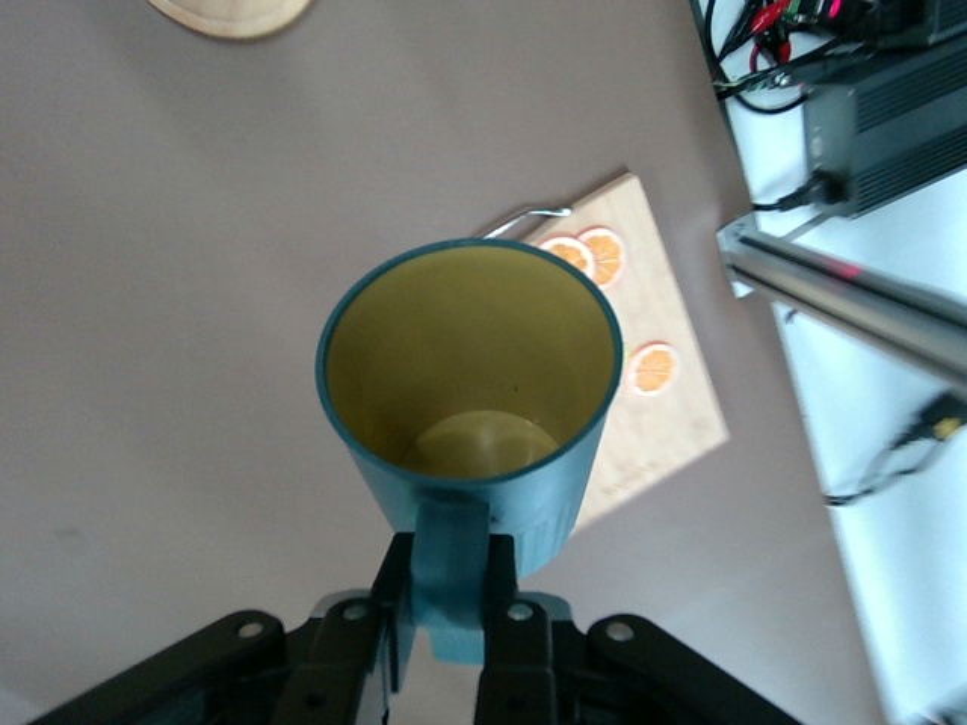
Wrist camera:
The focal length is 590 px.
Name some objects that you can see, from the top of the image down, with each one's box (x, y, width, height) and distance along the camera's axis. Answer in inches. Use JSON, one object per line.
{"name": "black power supply", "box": [792, 35, 175, 183], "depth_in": 19.5}
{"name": "wooden cutting board", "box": [524, 174, 204, 353], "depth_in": 24.8}
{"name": "orange slice", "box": [577, 227, 50, 63], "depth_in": 20.2}
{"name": "orange slice", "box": [538, 236, 57, 43], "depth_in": 19.6}
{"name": "orange slice", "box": [627, 343, 53, 53], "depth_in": 23.0}

